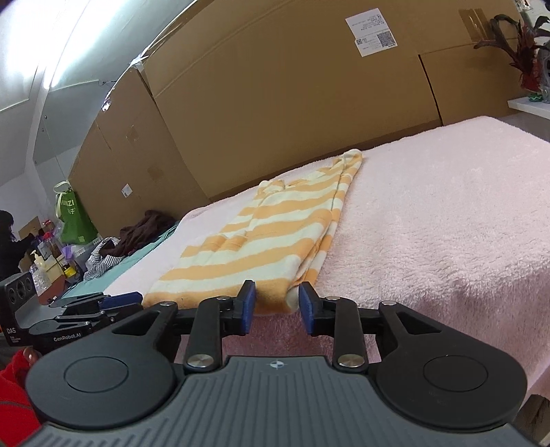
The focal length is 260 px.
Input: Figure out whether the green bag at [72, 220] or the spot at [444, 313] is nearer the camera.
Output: The spot at [444, 313]
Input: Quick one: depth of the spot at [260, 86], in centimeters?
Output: Around 50.0 cm
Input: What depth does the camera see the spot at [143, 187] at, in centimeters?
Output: Around 86.1 cm
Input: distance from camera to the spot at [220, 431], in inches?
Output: Around 1.4 in
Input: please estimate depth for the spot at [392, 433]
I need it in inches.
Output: Around 1.3 in
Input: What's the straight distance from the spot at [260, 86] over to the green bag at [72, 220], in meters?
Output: Around 1.365 m
